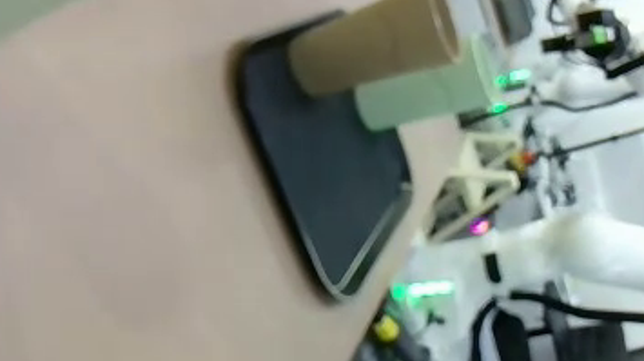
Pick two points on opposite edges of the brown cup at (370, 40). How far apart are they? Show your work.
Physical size ≈ 6.8 cm
Edge pixels: (360, 10), (383, 77)
Size in the image = √((383 - 360)² + (77 - 10)²) = 71 px
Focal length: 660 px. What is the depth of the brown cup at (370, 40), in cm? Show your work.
Distance from the camera = focal length · physical size / size in the image = 660 · 6.8 / 71 = 63.2 cm
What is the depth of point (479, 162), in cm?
241.5
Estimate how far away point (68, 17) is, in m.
0.368
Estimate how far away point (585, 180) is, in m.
2.908
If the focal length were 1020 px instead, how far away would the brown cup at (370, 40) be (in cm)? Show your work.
Distance from the camera = focal length · physical size / size in the image = 1020 · 6.8 / 71 = 97.7 cm
